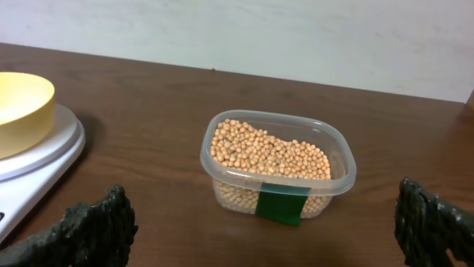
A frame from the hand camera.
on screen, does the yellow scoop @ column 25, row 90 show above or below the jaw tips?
above

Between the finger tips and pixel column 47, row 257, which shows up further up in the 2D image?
the finger tips

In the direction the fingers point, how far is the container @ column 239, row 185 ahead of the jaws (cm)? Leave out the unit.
12.1

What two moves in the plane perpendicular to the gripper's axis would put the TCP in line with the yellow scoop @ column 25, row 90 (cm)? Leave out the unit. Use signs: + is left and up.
27.0, -2.7

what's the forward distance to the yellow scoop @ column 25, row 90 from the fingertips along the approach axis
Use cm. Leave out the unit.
21.7

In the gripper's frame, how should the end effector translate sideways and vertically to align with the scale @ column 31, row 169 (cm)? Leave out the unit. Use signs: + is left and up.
22.7, -8.6

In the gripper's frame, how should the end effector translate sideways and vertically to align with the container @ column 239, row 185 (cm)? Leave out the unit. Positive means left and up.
1.7, -8.4

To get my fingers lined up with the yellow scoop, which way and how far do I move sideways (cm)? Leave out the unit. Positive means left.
27.0

